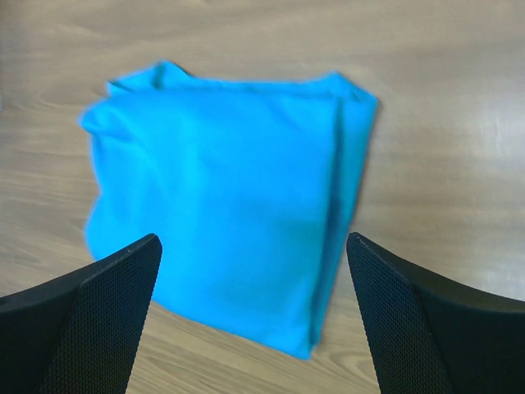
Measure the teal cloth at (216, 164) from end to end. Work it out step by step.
Physical span ≈ 19.0 cm
Endpoints: (178, 314), (238, 82)
Span in the image = √((238 - 178)² + (314 - 82)²) = 240 px
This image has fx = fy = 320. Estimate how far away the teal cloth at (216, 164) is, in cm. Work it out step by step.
Depth = focal length × physical span / span in the image = 320 × 19.0 / 240 = 25.3 cm
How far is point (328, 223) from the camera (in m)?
0.22
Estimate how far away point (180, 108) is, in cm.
25.6
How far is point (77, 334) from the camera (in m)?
0.08
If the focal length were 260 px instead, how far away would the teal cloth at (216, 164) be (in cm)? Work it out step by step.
Depth = focal length × physical span / span in the image = 260 × 19.0 / 240 = 20.6 cm
